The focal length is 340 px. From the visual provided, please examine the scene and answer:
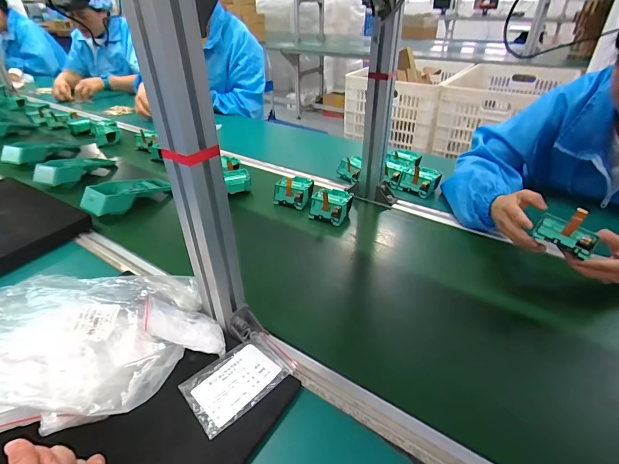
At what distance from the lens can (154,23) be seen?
0.863 ft

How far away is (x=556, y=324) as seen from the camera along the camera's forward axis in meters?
0.47

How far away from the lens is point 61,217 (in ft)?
2.21

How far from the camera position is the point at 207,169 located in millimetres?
347

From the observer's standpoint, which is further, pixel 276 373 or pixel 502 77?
pixel 502 77

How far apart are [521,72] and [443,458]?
1974 mm

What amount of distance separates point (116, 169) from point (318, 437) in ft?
2.96

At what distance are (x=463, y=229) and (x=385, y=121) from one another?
0.851ft

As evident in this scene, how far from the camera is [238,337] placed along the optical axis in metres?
0.45

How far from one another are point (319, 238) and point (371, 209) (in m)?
0.17

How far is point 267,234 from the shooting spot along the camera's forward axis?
662 millimetres

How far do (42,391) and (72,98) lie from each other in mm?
1638

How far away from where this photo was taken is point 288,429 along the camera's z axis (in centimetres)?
36.2

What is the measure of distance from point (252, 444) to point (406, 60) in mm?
1839

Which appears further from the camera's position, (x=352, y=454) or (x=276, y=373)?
(x=276, y=373)

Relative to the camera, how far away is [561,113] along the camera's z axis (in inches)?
27.30

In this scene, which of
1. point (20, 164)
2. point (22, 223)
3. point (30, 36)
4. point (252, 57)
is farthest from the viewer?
point (30, 36)

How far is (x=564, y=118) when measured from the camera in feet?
2.26

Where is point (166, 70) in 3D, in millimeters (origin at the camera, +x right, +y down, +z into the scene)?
(-118, -134, 284)

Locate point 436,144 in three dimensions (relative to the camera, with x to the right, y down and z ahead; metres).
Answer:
(0.565, -0.389, 1.524)

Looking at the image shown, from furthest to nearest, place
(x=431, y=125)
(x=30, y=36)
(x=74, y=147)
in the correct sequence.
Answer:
1. (x=30, y=36)
2. (x=431, y=125)
3. (x=74, y=147)

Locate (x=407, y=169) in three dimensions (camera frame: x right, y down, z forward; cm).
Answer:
(22.8, -14.5, 79.9)
